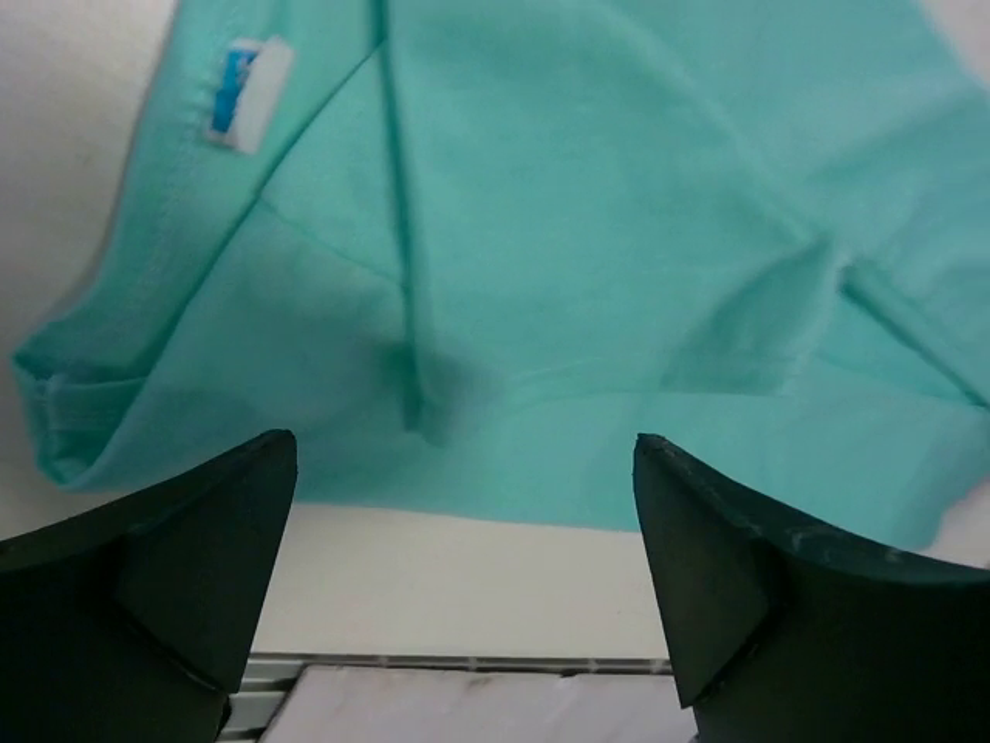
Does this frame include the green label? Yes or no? no
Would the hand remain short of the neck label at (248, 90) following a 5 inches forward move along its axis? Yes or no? no
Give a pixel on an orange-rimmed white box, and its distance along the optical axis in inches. not in frame
